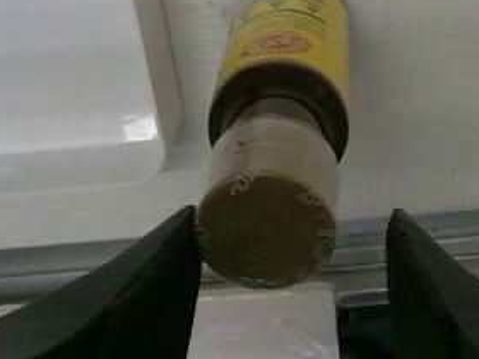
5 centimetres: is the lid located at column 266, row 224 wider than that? no
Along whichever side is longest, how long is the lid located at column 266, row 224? around 4 centimetres
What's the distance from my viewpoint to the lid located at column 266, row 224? around 13 centimetres
